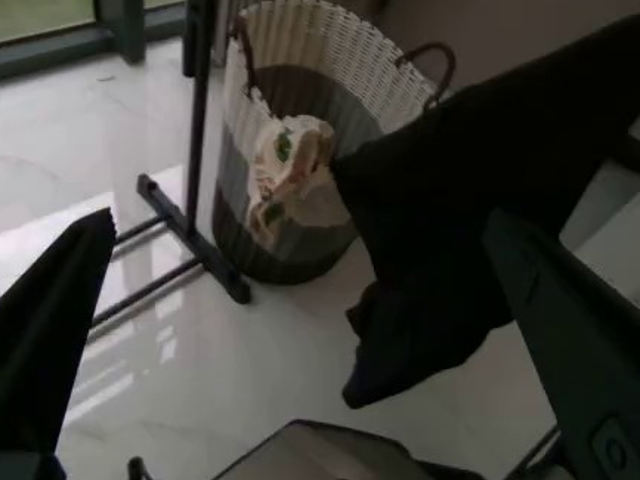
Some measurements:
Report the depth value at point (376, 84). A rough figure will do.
98 cm
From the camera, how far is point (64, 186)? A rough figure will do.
107 cm
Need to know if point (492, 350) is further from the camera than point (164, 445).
Yep
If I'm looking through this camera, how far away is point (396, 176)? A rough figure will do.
47 cm
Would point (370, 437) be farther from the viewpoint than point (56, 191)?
Nope
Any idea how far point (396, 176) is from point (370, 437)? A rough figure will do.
39 cm
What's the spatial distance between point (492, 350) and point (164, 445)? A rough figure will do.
73 cm
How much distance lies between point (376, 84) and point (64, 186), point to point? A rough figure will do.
74 cm
